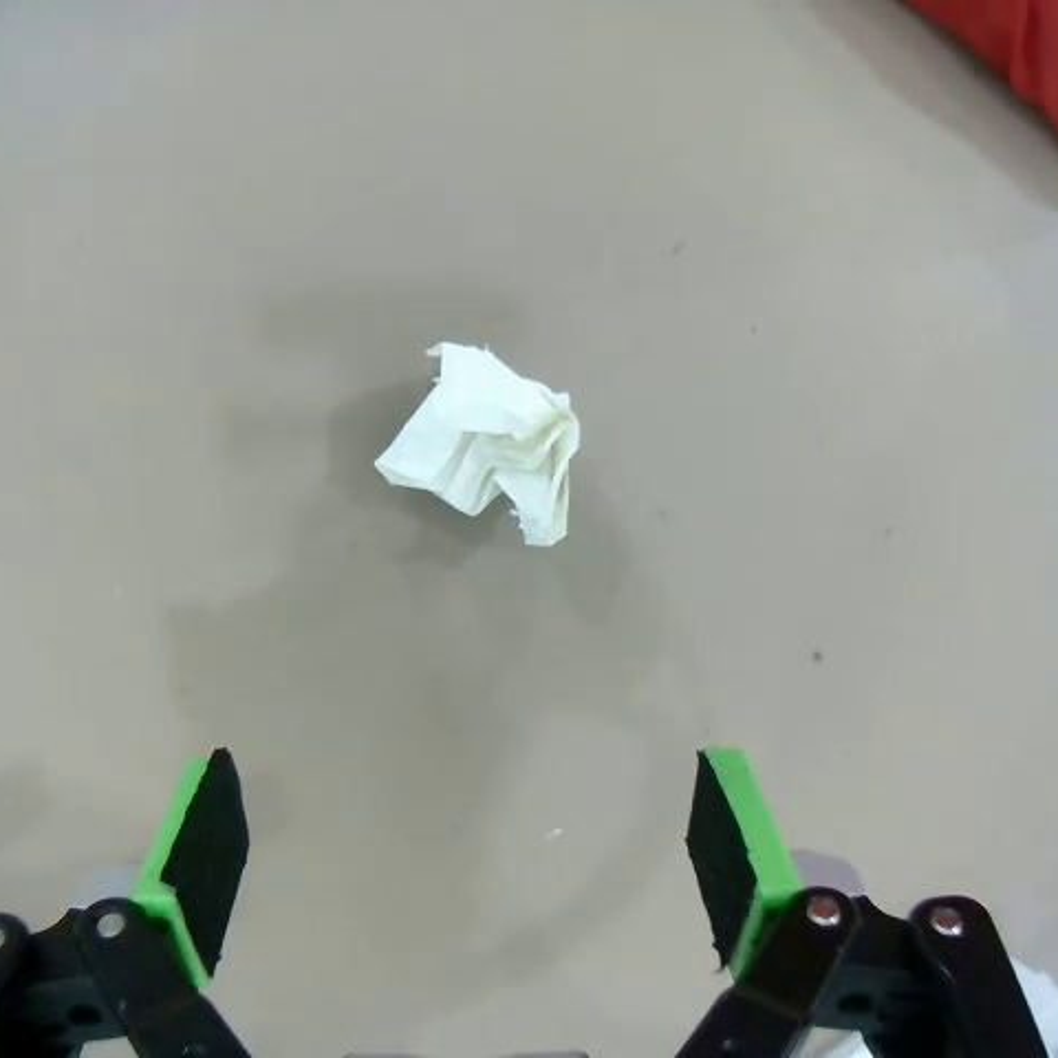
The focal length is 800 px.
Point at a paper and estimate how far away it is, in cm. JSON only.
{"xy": [492, 430], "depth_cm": 22.0}
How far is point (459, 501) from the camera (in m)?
0.235
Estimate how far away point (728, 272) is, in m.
0.248
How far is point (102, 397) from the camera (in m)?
0.230
